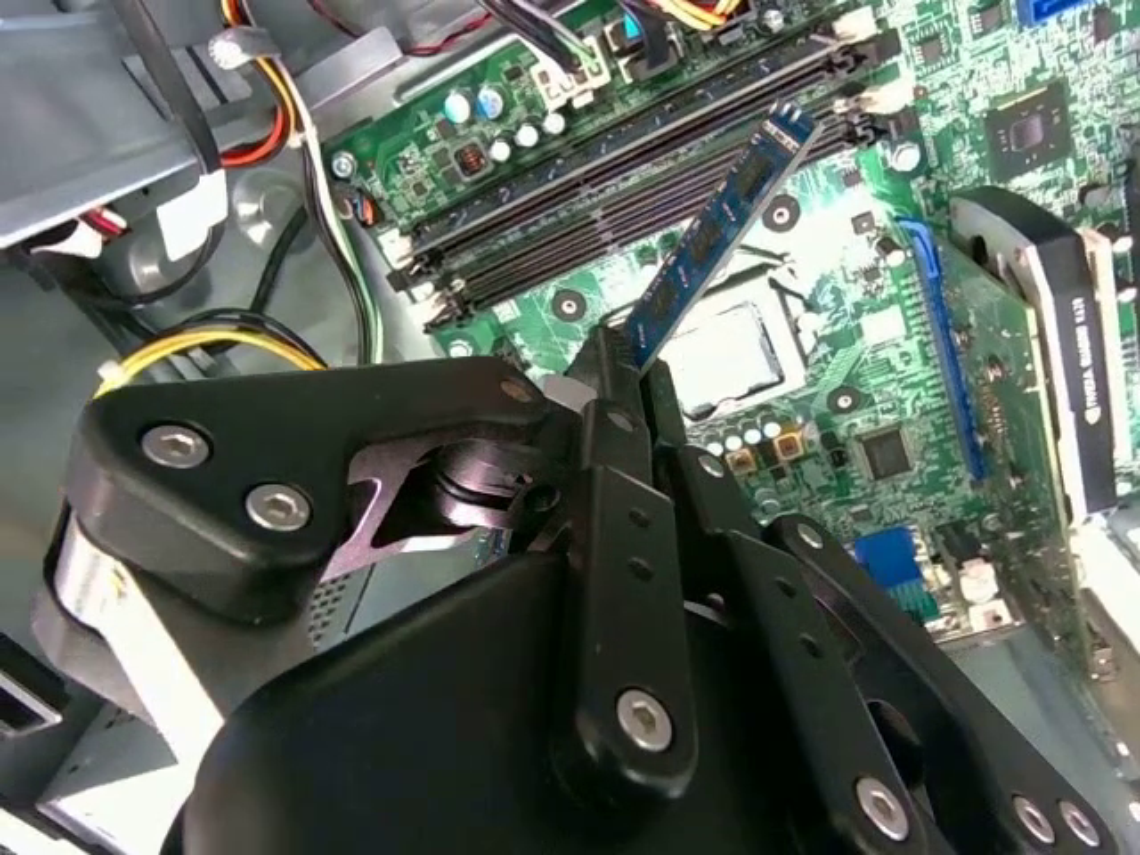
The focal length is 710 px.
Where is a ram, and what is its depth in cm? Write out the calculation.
Location: (713, 234)
Edges: (632, 352), (800, 113)
Size in the image = sqrt((800 - 632)^2 + (352 - 113)^2) = 292 px
Physical size ≈ 5.9 cm
Distance from the camera = focal length * physical size / size in the image = 710 * 5.9 / 292 = 14.3 cm
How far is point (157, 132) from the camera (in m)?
0.154
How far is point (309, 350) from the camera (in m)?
0.229
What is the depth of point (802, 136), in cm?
13.5
